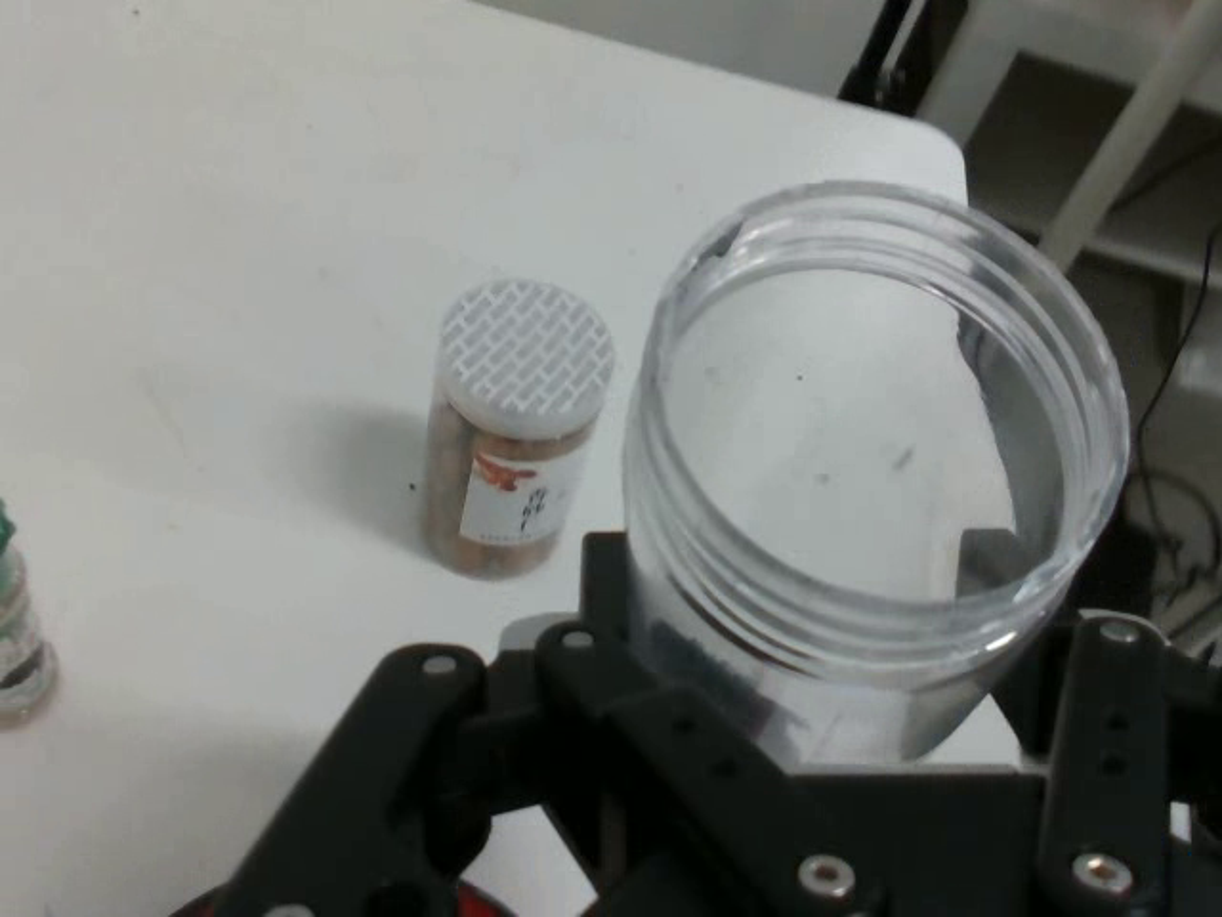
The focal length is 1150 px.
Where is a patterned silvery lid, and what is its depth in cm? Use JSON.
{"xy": [527, 354], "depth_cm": 41.1}
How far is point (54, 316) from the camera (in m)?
0.519
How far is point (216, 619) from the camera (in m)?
0.453
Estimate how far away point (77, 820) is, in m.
0.403
